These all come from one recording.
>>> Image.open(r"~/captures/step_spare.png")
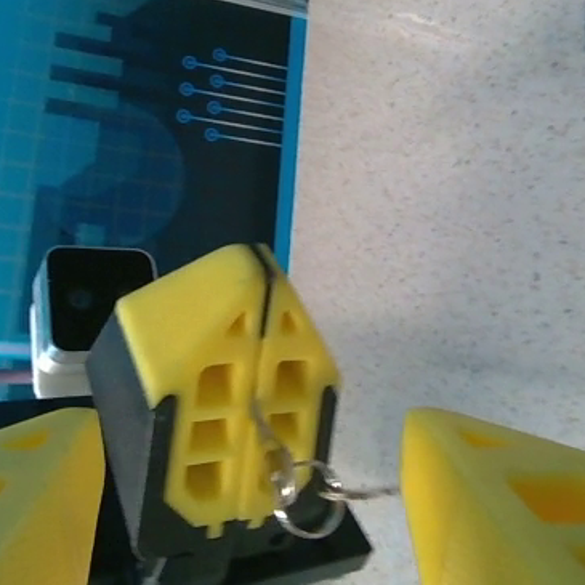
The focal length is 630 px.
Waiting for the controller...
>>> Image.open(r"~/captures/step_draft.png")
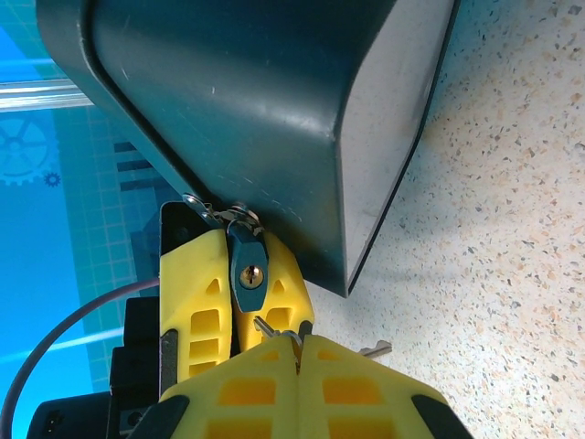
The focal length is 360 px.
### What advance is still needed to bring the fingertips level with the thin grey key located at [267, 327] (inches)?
1.3 inches

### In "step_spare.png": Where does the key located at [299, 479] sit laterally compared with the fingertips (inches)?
0.5 inches to the right

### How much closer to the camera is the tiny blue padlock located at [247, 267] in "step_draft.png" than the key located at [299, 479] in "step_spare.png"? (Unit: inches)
1.2 inches

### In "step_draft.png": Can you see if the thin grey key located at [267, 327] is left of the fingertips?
yes

